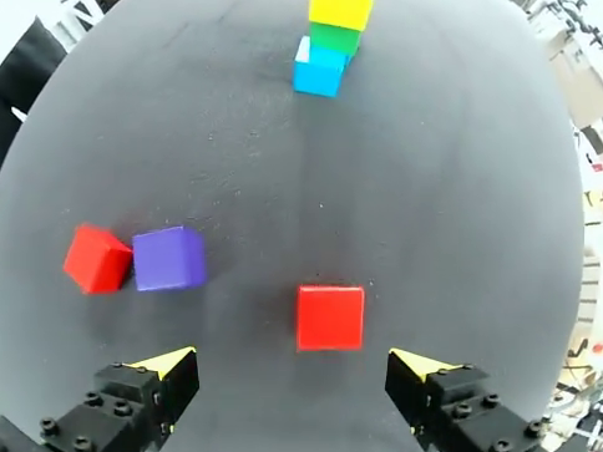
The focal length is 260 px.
**Question:** How far are the purple cube near (170, 257) and the red cube near (330, 319) from each other?
**Answer:** About 8.2 cm

**Question:** What's the distance from my viewpoint to the purple cube near (170, 257)?
**Answer:** About 11.4 cm

**Question:** Estimate depth: the red cube near (330, 319).
**Answer:** About 11.5 cm

**Question:** Is the spot at (309, 432) further back in the scene than the spot at (241, 117)? Reply YES or NO.
**Answer:** NO

**Question:** camera to the spot at (349, 162) distance pls
**Answer:** About 16.1 cm

**Question:** Distance, the spot at (217, 171) to the spot at (247, 441)?
**Answer:** About 17.5 cm

**Question:** What's the distance from my viewpoint to the spot at (251, 437)?
**Answer:** About 12.4 cm

**Question:** The spot at (127, 239) — depth?
**Answer:** About 14.3 cm

